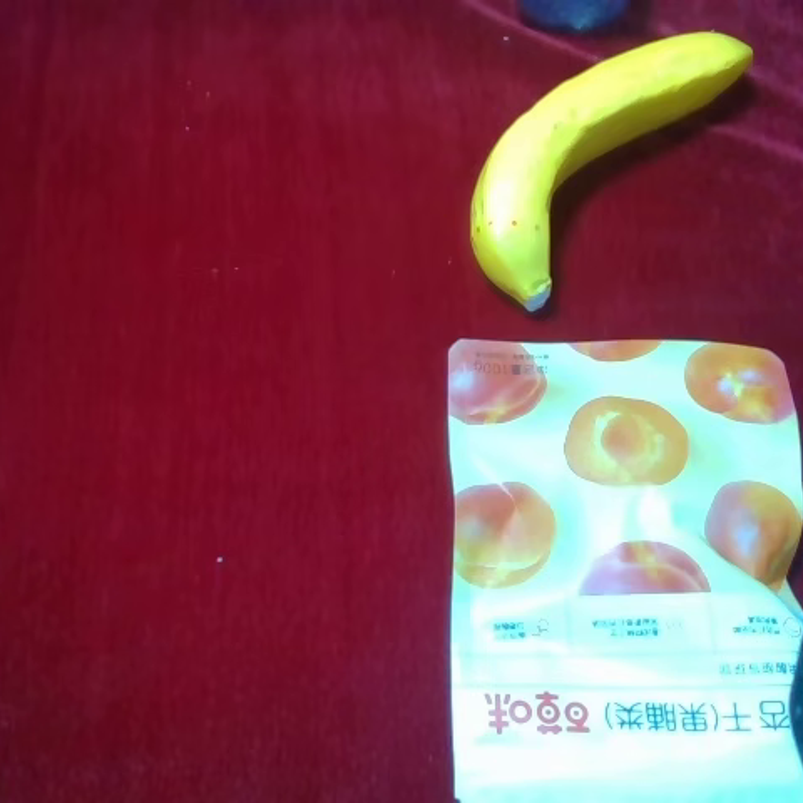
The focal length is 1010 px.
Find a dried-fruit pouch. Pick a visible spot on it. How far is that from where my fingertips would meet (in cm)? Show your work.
Where the fingertips would meet: at (374, 655), depth ≈ 12.4 cm
Dried-fruit pouch: at (621, 554), depth ≈ 36.2 cm
Ahead = object depth - fingertip depth = 36.2 - 12.4 = 23.8 cm
Right of the fingertips ≈ 9.4 cm
Down from the fingertips ≈ 2.2 cm
Straight-line distance = √(ahead² + right² + down²) = √(23.8² + 9.4² + 2.2²) = 25.7 cm
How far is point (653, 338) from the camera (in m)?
0.435
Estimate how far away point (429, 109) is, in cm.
50.1
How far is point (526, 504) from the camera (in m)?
0.380
